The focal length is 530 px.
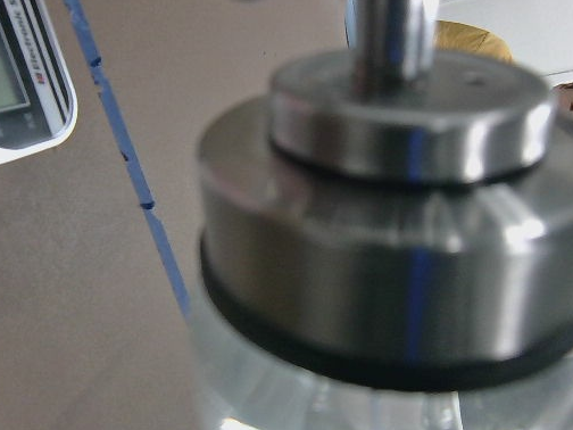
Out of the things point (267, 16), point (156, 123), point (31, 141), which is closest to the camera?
point (31, 141)

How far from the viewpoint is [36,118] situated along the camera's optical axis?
0.210 meters

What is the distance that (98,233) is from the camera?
0.258m

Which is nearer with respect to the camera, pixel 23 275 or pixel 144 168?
pixel 23 275

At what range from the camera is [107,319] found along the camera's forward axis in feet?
0.849

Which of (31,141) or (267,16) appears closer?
(31,141)

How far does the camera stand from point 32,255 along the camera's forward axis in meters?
0.226

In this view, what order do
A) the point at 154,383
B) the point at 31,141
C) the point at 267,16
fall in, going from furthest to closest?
the point at 267,16
the point at 154,383
the point at 31,141

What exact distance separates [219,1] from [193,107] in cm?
9.3

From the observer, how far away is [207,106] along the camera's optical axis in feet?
1.146

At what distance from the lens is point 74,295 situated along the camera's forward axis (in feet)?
0.798

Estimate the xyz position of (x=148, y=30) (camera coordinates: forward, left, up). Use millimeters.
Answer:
(305, 79, 106)

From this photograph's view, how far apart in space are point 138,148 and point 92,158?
0.033 metres

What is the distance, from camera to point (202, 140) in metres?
0.359

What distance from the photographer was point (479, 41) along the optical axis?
4.620 ft

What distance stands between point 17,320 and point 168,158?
4.91 inches

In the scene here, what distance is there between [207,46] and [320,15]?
22.5cm

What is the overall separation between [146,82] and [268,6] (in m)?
0.187

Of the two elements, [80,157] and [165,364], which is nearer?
[80,157]

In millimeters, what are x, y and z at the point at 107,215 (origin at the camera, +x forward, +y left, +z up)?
(264, 88, 0)

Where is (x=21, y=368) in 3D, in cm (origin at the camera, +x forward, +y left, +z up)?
(21.8, 10.6, -6.1)

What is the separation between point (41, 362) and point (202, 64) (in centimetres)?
20.9

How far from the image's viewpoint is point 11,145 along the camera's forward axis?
0.199 meters
